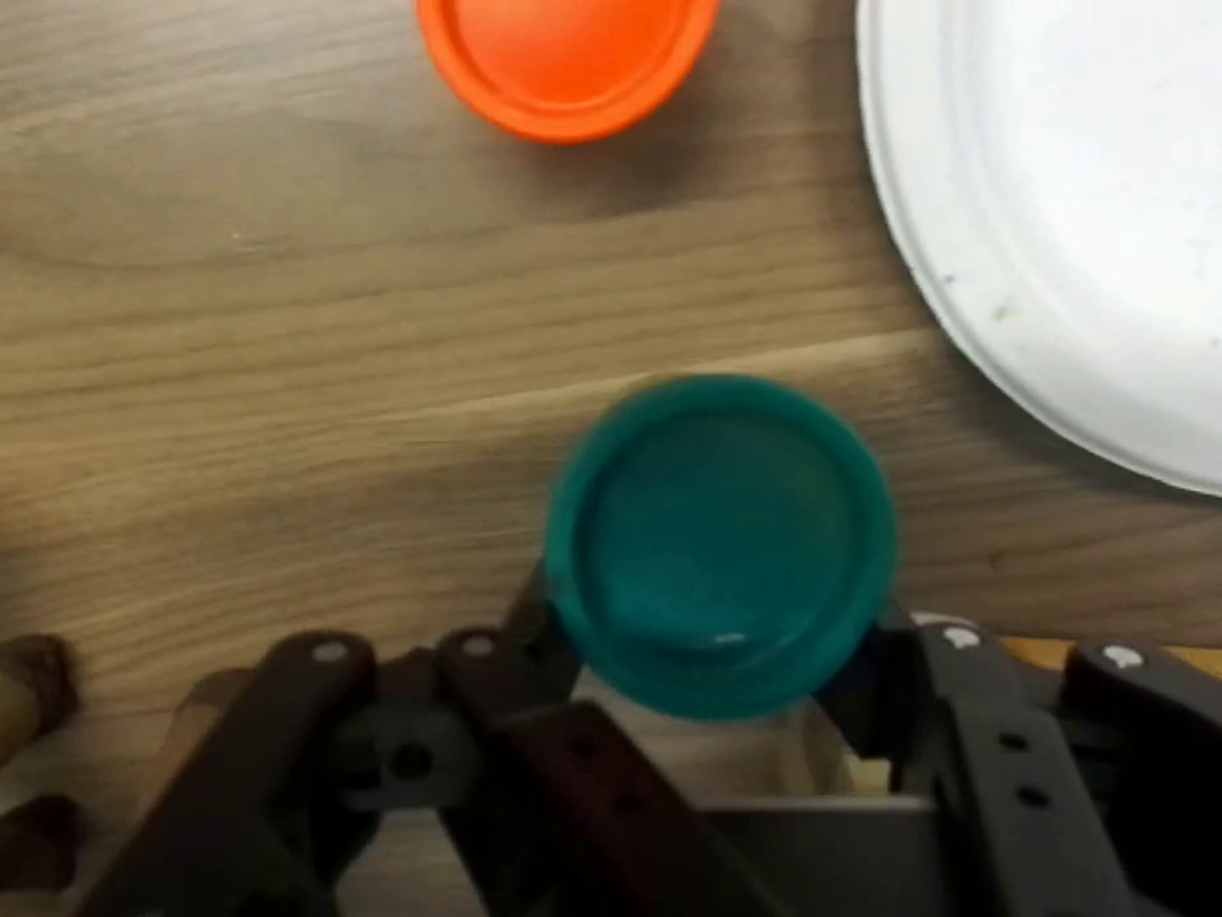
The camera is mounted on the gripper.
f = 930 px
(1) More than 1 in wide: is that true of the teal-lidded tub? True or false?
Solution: true
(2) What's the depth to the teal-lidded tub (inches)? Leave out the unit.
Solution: 5.6
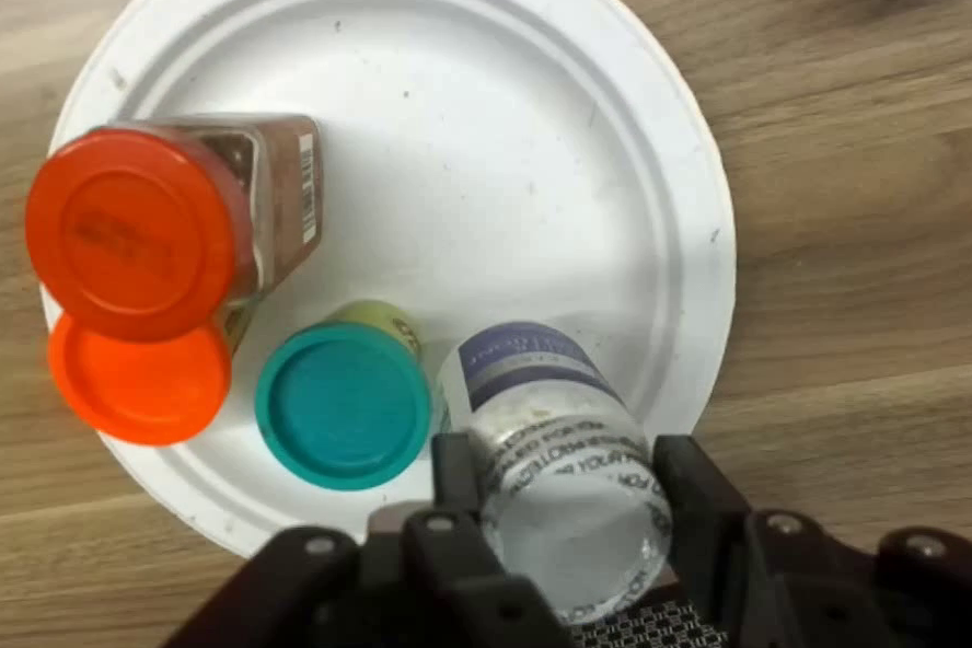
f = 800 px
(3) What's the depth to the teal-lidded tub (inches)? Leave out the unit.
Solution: 9.0
